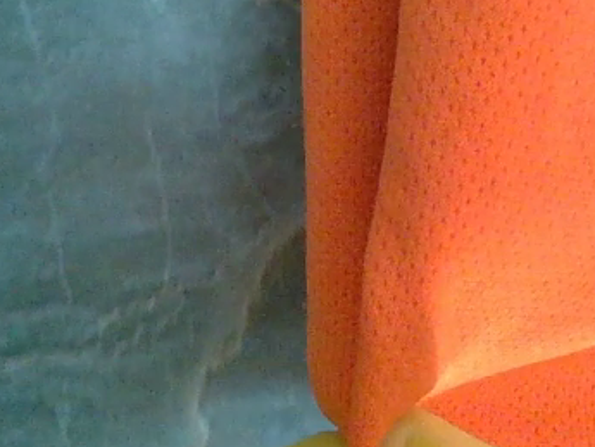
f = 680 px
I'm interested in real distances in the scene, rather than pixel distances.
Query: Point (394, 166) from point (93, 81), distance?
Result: Approximately 4.0 cm.
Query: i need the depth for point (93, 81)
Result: Approximately 8.9 cm.
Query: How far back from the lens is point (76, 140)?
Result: Approximately 9.1 cm.
